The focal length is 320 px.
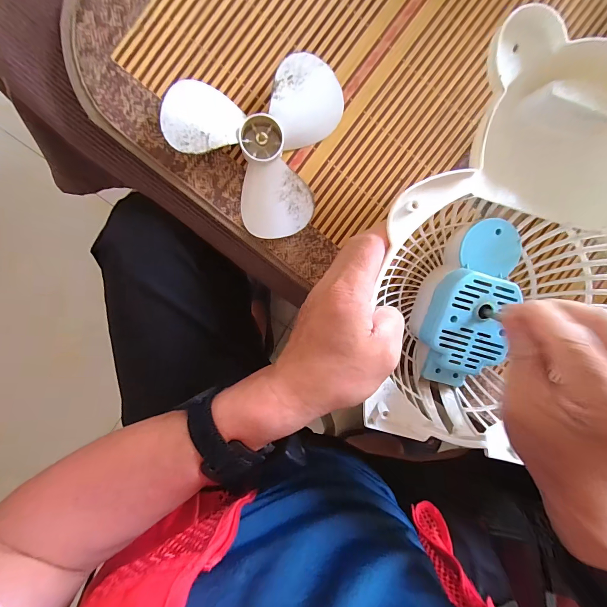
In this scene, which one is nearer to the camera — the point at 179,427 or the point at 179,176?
the point at 179,427

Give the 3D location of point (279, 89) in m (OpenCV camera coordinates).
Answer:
(-0.020, -0.180, 0.272)

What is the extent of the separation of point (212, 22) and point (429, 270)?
306 millimetres

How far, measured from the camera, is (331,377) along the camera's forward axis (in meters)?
0.22

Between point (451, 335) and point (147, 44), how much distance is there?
1.222 feet

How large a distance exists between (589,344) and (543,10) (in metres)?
0.21

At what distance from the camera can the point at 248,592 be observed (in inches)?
7.51

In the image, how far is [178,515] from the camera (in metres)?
0.29

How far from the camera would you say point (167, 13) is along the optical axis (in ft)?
0.92

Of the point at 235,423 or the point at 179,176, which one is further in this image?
the point at 179,176

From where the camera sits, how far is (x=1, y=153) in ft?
3.14

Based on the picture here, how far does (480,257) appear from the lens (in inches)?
11.73

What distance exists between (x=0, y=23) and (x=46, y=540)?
41.4 cm

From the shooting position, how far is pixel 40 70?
28.8 centimetres

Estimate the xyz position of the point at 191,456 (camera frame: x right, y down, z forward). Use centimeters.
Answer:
(-8.0, 10.9, 23.2)

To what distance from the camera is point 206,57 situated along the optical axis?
0.951ft

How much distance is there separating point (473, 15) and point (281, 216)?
0.872 feet

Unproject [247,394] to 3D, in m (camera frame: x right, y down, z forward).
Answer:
(-0.040, 0.066, 0.233)

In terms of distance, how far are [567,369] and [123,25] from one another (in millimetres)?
430

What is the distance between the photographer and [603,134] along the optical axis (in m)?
0.25

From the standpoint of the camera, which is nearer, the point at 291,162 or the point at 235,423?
the point at 235,423
